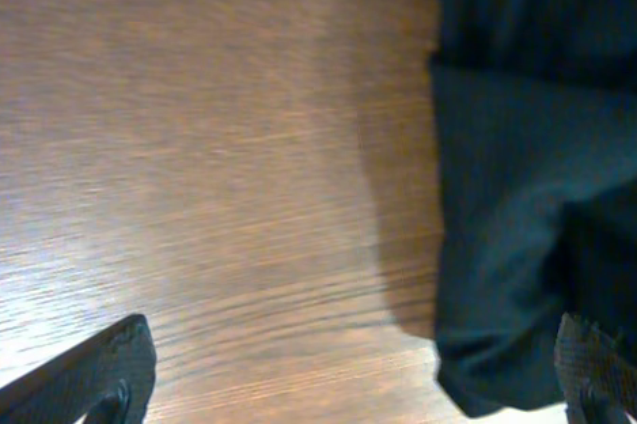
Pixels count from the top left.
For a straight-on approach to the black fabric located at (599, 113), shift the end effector 3 inches right and 1 inch up.
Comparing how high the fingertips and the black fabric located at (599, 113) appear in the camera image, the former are lower.
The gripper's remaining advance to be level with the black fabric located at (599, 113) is 2 inches.
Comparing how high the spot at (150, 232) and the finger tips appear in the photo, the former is higher.
